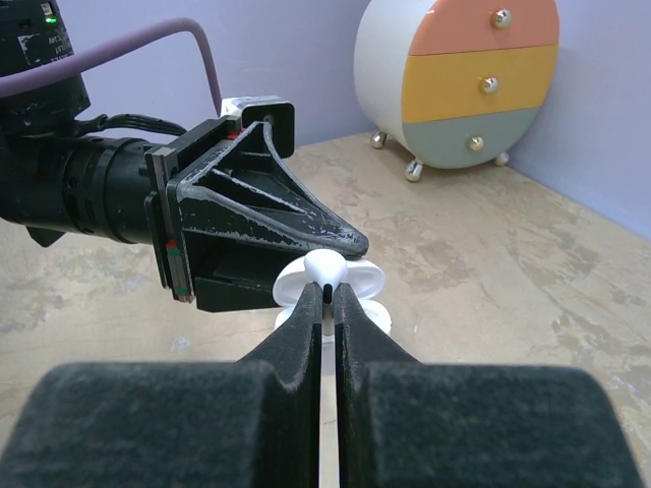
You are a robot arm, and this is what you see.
From the viewpoint of this shot, is the white earbud at pixel [328, 268] under 300 millimetres away? yep
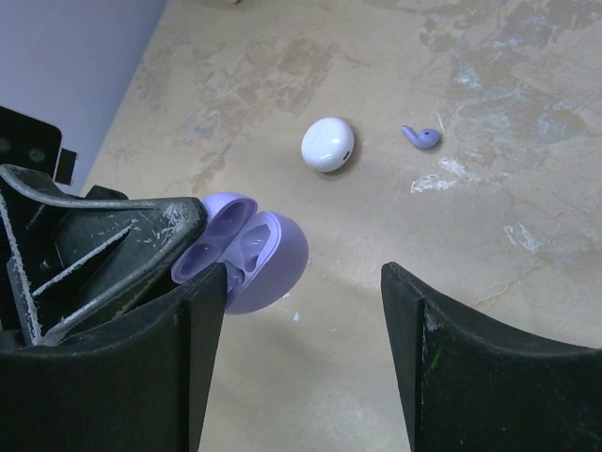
From the viewpoint of this shot, is the closed white round case at pixel [328, 143] under 640 millimetres away? yep
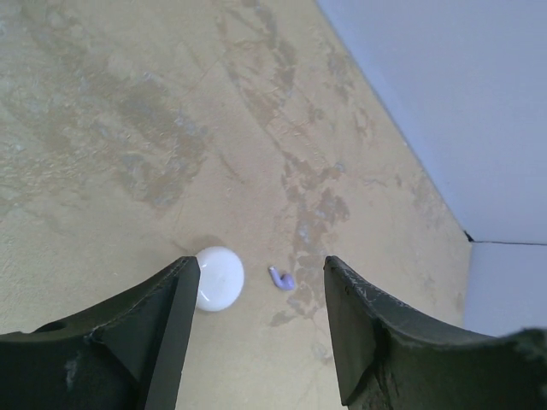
From the viewpoint of this shot, is pixel [173, 34] under 100 millimetres away? nope
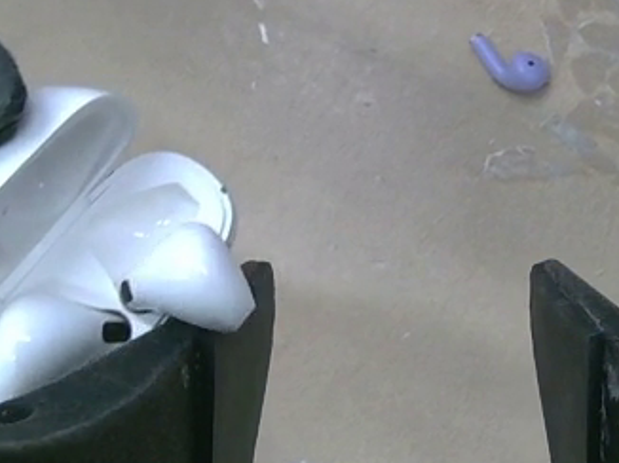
From the viewpoint of this shot, is pixel [308, 61] under 100 millimetres away? nope
